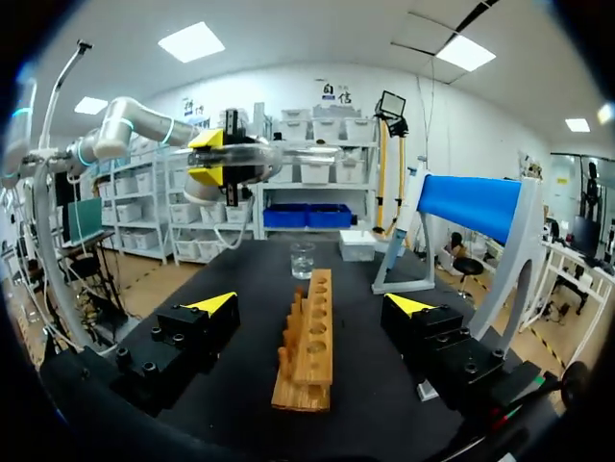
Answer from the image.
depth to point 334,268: 58.0cm
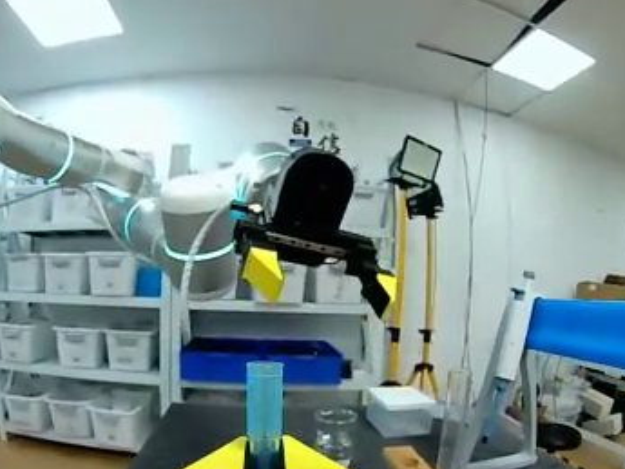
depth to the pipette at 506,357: 43.0cm
